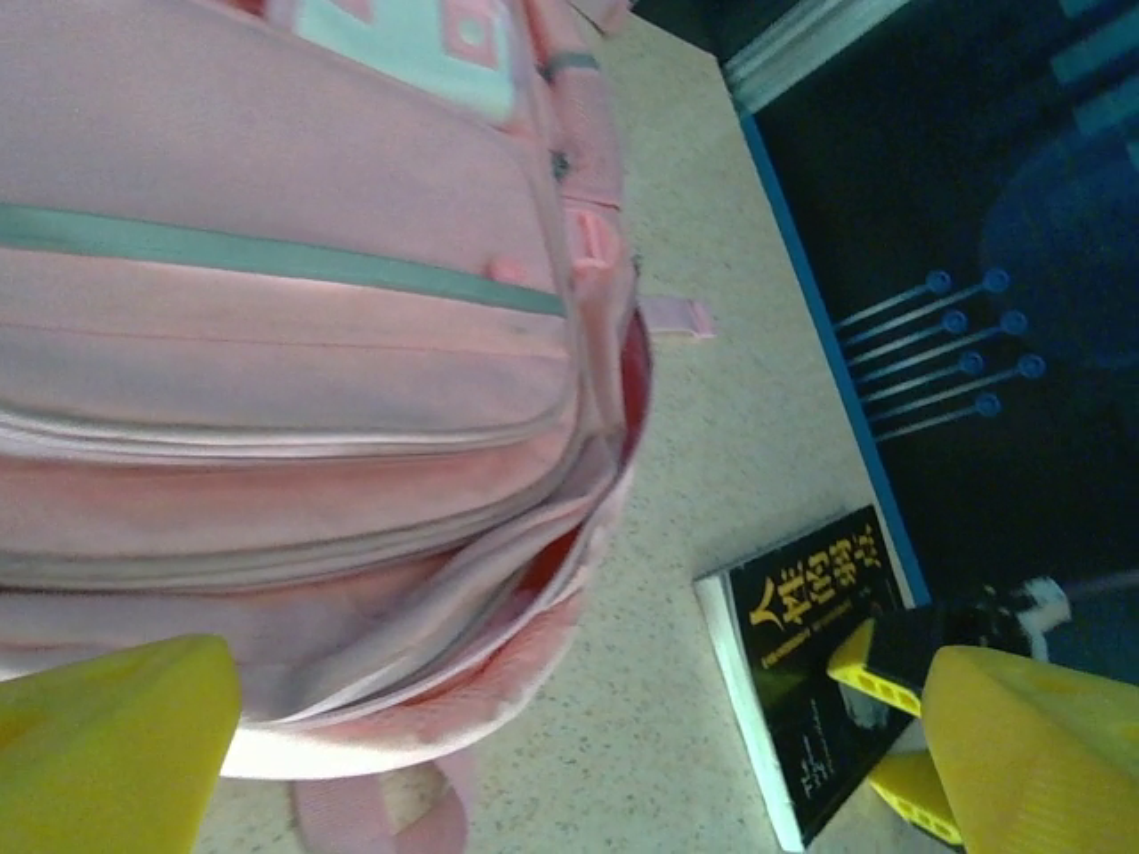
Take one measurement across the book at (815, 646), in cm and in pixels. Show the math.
True span: about 14.4 cm
Edges: (783, 545), (859, 782)
Span in the image = sqrt((859 - 783)^2 + (782 - 545)^2) = 249 px
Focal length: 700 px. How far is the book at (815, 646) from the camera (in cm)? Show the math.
Distance = focal length * true span / span in the image = 700 * 14.4 / 249 = 40.5 cm
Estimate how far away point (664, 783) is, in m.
0.321
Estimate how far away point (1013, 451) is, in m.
0.553
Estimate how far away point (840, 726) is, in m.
0.405
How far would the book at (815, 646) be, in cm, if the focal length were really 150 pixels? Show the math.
Distance = focal length * true span / span in the image = 150 * 14.4 / 249 = 8.7 cm
